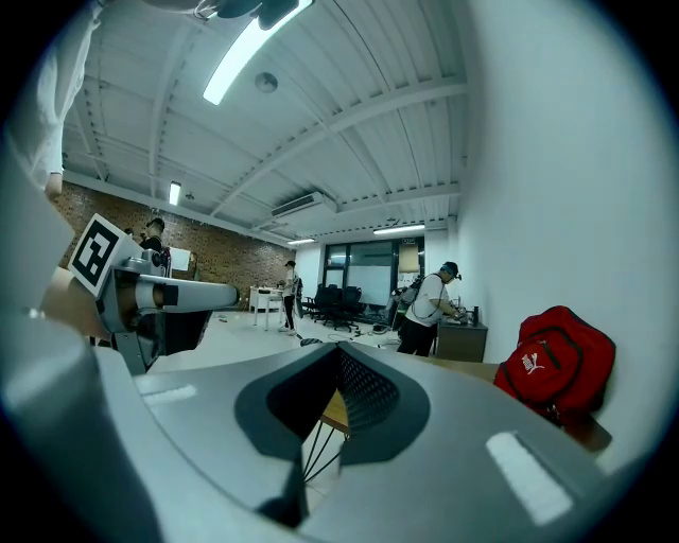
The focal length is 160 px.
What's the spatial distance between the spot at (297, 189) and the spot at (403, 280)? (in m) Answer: about 3.52 meters
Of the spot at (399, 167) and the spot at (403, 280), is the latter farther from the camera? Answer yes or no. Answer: yes
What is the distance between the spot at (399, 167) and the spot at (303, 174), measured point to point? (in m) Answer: about 1.61 meters
